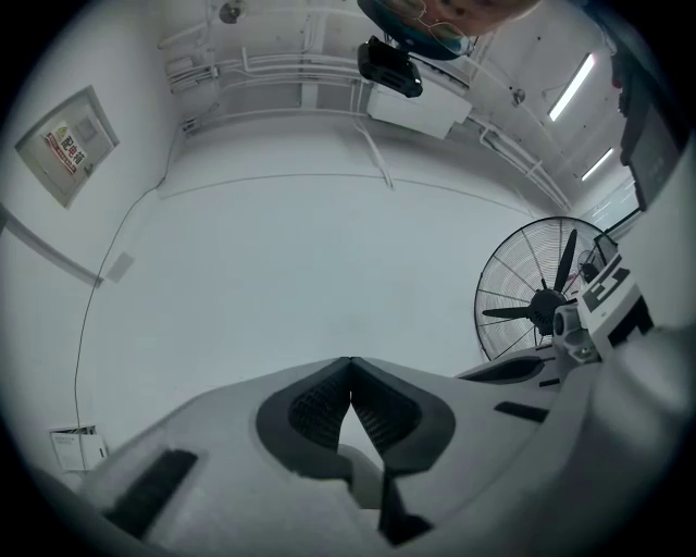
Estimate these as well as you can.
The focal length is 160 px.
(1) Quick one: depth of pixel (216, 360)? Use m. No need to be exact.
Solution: Its depth is about 0.51 m.
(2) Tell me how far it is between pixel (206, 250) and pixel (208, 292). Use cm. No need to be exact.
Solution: 23 cm
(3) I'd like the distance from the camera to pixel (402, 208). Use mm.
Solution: I'd say 1011 mm.
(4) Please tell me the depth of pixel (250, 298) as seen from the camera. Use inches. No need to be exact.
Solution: Pixel (250, 298) sits about 25 in away.
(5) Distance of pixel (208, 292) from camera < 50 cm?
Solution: no
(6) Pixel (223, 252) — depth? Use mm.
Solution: It's roughly 679 mm from the lens.
